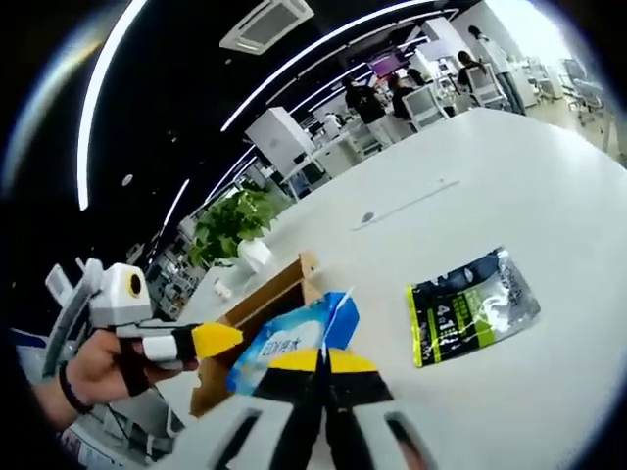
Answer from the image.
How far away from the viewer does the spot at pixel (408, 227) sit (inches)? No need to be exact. 15 inches
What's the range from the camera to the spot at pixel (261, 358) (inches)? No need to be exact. 6 inches
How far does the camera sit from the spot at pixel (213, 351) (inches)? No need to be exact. 6 inches
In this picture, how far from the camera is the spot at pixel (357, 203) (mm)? 616 millimeters
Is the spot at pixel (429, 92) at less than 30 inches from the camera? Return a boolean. false
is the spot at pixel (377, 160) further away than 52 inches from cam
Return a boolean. false
